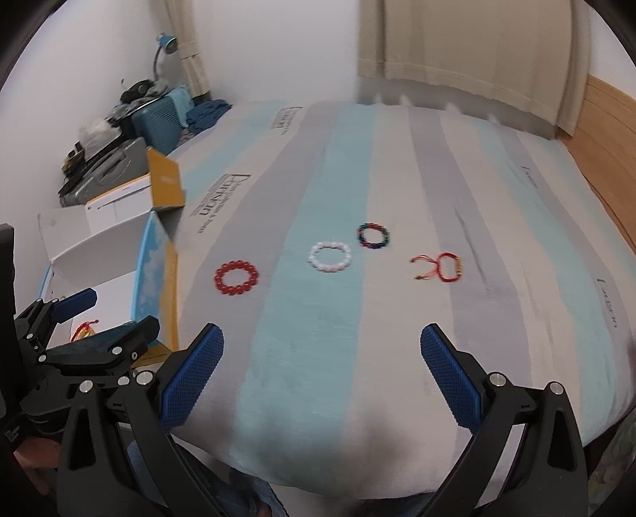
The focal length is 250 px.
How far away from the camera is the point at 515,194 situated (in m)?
0.555

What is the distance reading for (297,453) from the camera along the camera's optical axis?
0.223m

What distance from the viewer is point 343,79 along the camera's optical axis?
95.4cm

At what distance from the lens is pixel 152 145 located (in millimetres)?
827

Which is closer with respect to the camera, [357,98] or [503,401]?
[503,401]

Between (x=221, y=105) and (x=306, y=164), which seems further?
(x=221, y=105)

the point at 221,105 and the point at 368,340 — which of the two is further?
the point at 221,105

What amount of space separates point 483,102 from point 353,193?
1041 millimetres

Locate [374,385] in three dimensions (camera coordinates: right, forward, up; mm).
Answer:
(63, 277, -160)

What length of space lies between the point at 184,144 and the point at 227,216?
2.361 feet

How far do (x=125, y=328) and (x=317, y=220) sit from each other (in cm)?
39.1

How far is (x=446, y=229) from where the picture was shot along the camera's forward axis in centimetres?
45.5

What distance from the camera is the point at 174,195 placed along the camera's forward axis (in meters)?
0.477

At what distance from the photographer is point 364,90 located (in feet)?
3.229

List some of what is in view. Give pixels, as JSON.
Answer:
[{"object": "curtain", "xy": [473, 48]}, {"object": "red-corded amber bracelet", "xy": [84, 328]}, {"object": "red cord bracelet", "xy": [439, 267]}, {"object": "white bead bracelet", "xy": [329, 257]}, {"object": "multicoloured bead bracelet", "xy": [373, 236]}, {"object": "red bead bracelet", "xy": [235, 277]}]

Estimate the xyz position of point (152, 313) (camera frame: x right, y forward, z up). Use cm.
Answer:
(-23.4, 26.5, -7.4)

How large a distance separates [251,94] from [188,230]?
999 millimetres

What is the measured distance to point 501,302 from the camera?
0.332 m
